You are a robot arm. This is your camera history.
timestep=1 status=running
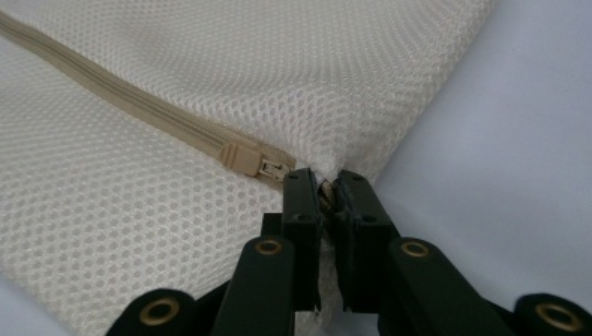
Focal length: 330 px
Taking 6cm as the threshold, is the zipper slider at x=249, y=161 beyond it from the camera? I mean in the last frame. yep
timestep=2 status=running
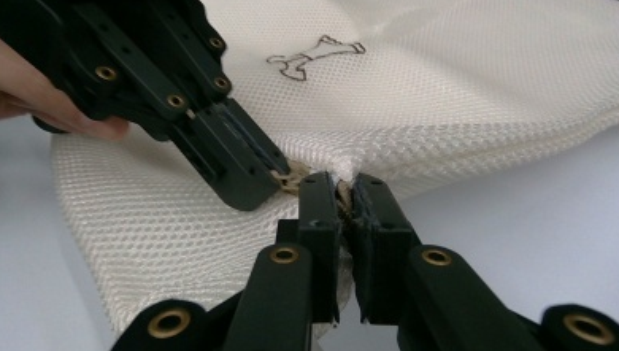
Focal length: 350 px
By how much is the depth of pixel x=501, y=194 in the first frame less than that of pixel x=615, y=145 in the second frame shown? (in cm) 9.4cm
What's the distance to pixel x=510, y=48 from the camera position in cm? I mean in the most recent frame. 25.3cm
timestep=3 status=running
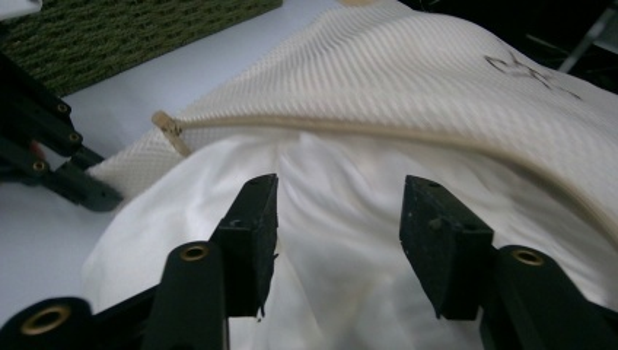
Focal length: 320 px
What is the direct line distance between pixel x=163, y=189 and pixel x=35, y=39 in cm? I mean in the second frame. 7.1cm
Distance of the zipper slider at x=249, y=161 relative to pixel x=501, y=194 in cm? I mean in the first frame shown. 10.0cm
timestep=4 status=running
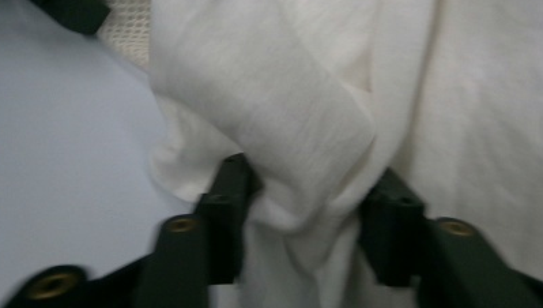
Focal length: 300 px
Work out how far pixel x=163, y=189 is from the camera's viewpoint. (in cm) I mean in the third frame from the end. 13.8cm
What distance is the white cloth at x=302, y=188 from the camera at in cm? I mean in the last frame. 8.9cm
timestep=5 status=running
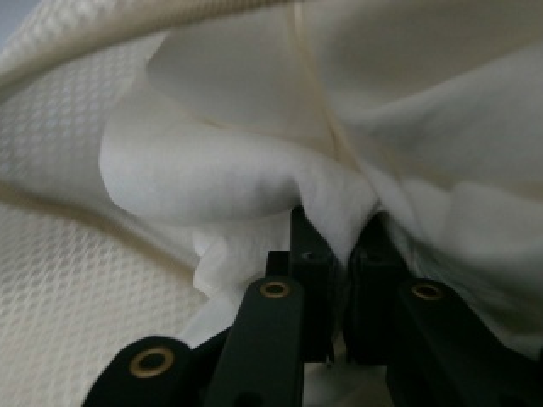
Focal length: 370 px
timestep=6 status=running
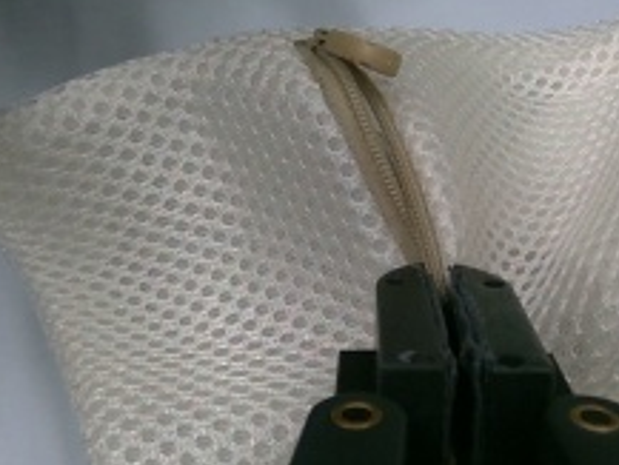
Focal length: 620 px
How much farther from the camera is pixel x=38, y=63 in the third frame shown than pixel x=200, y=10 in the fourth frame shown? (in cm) 16.5cm
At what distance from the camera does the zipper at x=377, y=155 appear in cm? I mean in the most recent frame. 11.5cm
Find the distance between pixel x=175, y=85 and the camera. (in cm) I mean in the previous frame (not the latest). 14.8cm
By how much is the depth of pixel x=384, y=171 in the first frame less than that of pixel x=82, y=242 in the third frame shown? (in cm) 8.8cm
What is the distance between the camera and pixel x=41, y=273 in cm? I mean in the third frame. 20.7cm
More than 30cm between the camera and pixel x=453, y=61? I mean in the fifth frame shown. nope
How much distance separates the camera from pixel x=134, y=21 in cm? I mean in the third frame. 31.0cm
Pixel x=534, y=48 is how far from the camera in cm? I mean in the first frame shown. 16.4cm
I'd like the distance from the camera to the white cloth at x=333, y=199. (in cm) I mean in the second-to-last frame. 9.4cm
